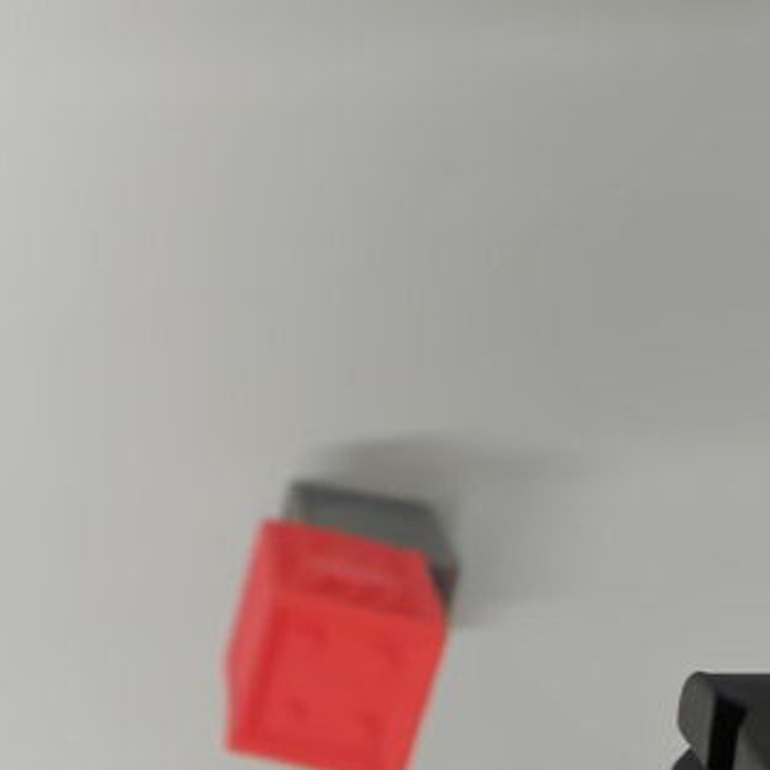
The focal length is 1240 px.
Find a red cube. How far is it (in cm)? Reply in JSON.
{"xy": [343, 626], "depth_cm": 36.2}
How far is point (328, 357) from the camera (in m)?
0.45
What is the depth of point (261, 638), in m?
0.36
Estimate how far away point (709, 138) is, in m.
0.43
